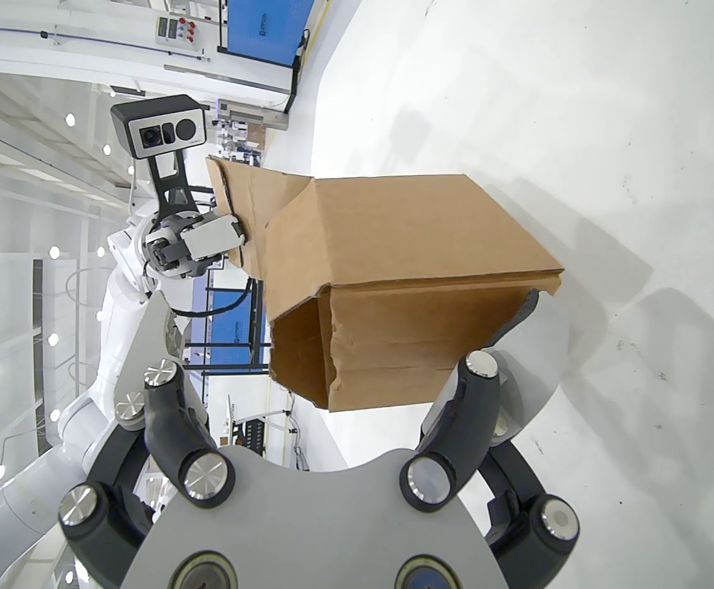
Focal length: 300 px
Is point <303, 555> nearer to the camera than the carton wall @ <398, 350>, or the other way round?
Point <303, 555> is closer to the camera.
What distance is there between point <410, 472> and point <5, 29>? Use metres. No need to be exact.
5.3m
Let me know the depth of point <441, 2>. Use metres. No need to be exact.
About 0.2m.
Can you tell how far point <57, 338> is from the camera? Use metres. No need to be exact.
About 3.8m from the camera.
